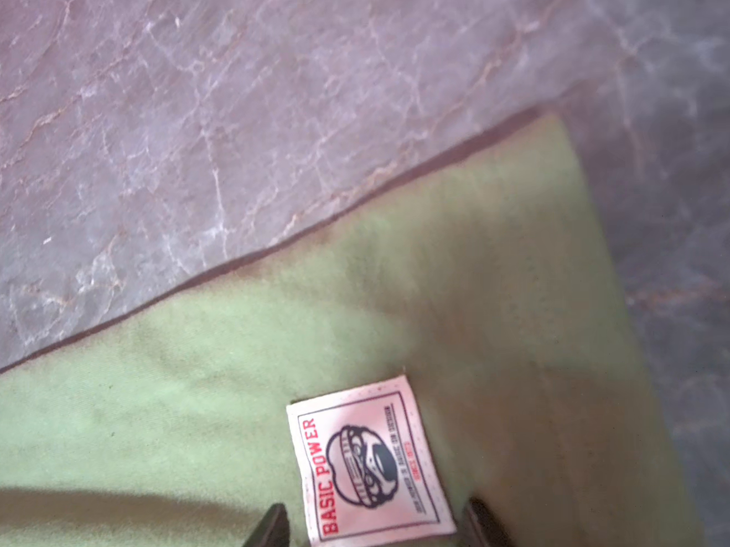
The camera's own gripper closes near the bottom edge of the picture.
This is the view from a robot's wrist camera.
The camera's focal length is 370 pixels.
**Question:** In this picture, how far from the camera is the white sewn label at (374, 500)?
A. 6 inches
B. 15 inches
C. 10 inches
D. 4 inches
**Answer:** D. 4 inches

